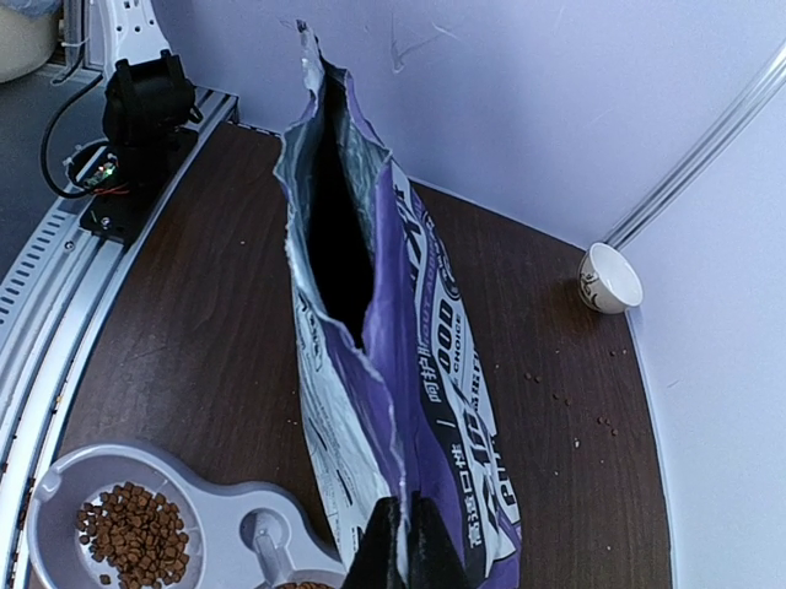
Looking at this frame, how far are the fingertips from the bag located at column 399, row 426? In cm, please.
2.9
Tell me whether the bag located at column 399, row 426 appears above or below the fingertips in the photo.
above
